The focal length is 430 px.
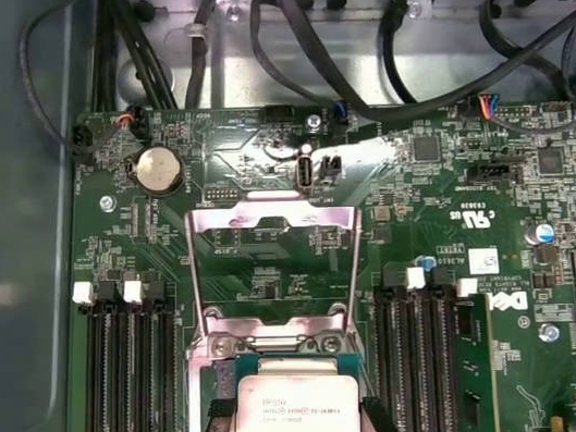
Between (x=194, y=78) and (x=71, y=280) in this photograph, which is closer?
(x=71, y=280)

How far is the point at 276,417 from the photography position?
14.6 centimetres

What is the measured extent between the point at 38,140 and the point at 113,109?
52mm

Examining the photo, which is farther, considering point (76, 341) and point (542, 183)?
point (542, 183)

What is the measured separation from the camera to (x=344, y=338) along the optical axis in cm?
18.0

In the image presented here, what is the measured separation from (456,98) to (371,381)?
0.430 ft

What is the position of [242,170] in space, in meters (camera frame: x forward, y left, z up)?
(0.199, 0.021, 0.021)

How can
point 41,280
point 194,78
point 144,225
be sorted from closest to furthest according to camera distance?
point 41,280 → point 144,225 → point 194,78

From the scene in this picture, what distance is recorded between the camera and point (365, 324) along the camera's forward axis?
188 millimetres

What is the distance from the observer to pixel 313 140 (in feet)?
0.67

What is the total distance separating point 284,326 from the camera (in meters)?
0.18

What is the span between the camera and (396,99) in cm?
22.1

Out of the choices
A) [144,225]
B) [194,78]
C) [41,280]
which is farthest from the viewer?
[194,78]

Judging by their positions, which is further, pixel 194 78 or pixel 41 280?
pixel 194 78

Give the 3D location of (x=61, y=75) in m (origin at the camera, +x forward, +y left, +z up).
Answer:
(0.193, 0.102, 0.063)

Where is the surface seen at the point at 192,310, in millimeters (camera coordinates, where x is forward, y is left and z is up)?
(186, 42, -42)

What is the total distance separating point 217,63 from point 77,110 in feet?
0.24

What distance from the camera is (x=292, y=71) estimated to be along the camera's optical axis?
0.22m

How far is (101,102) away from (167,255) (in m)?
0.09

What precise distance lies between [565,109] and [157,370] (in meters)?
0.22

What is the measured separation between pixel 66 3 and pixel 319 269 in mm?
157

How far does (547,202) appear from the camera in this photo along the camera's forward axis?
0.20 meters

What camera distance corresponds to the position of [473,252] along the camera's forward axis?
196 millimetres
